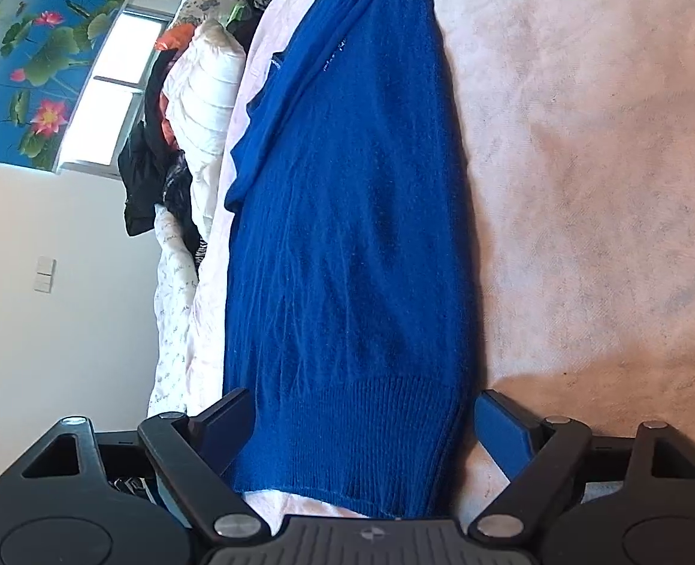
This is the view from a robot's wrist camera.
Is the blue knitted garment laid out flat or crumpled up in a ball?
It is laid out mostly flat, with part of it folded over near the top.
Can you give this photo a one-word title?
Laundry
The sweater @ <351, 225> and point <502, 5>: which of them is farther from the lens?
The sweater @ <351, 225>.
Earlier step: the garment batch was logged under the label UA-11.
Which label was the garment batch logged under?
The garment batch was logged under the label UA-11.
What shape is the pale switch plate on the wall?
Rectangular
